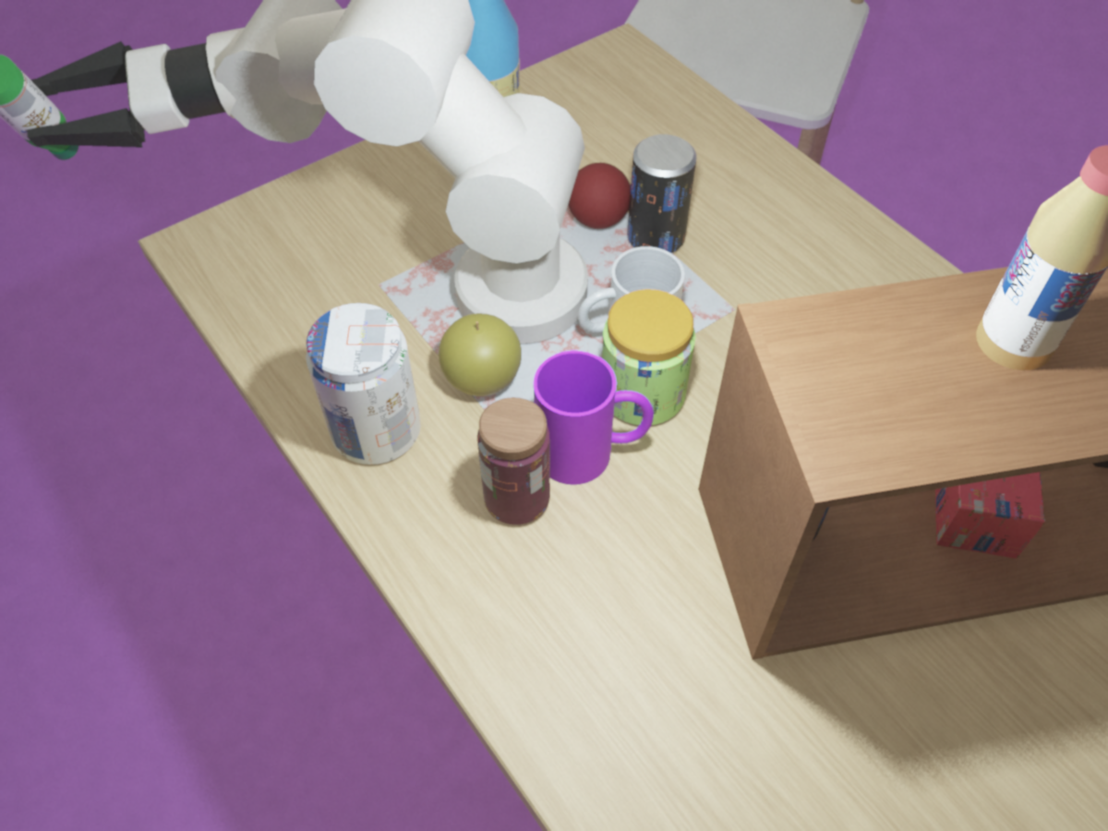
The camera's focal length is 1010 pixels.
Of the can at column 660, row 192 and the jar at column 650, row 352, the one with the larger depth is the can.
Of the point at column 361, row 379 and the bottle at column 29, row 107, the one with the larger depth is the bottle at column 29, row 107.
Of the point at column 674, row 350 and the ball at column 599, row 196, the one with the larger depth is the ball at column 599, row 196.
